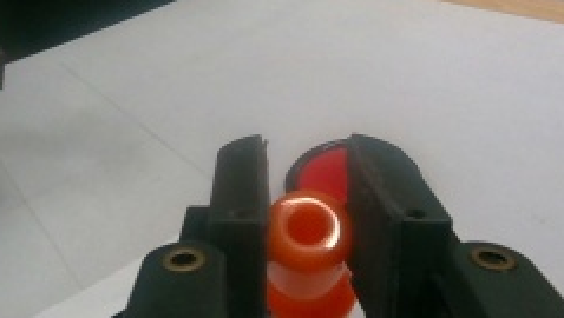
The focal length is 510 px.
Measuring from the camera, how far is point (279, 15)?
0.502m

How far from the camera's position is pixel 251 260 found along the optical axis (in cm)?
7.7

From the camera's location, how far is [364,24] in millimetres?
454

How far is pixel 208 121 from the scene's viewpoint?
0.355 meters

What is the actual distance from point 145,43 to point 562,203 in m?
0.382

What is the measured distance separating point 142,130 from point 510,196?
23.7 centimetres

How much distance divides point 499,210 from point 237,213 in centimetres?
20.6

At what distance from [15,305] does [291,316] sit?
7.72 inches

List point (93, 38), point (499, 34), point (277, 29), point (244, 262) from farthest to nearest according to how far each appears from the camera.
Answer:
point (93, 38) → point (277, 29) → point (499, 34) → point (244, 262)

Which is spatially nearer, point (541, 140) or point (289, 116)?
point (541, 140)

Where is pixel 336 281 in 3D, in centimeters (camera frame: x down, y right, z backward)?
(2.3, 1.0, -9.9)

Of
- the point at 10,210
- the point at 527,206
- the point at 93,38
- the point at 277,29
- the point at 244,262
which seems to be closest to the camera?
the point at 244,262

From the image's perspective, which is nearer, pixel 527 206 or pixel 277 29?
pixel 527 206

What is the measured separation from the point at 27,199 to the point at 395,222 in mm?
291

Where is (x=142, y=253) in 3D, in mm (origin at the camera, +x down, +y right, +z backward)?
(48, -71, -259)

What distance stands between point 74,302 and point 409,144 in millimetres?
199

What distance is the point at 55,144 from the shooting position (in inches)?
14.05

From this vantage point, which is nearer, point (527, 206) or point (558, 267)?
point (558, 267)

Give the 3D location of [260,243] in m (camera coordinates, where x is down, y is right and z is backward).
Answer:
(0.013, -0.003, -0.077)

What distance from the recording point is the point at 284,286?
9.7 centimetres

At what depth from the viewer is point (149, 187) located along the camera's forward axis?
304 millimetres

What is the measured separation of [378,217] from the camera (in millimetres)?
82

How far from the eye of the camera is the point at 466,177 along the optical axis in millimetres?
274
